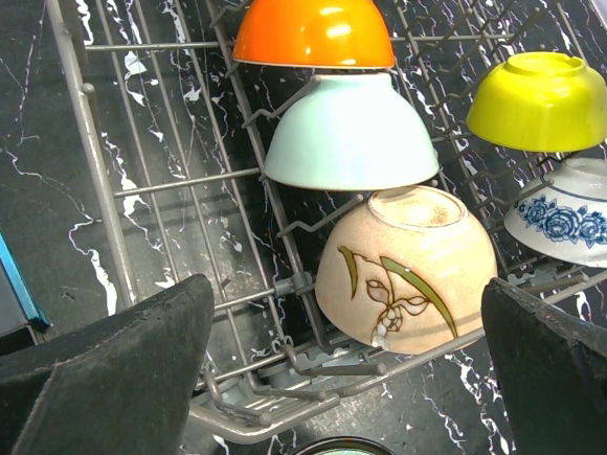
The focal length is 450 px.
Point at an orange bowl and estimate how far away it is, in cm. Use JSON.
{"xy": [313, 26], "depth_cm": 28.4}
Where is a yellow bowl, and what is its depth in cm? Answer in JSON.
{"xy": [538, 111], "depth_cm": 33.0}
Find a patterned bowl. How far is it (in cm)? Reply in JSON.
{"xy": [587, 221], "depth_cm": 31.8}
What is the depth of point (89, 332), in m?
0.094
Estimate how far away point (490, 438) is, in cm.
39.1
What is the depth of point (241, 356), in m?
0.309
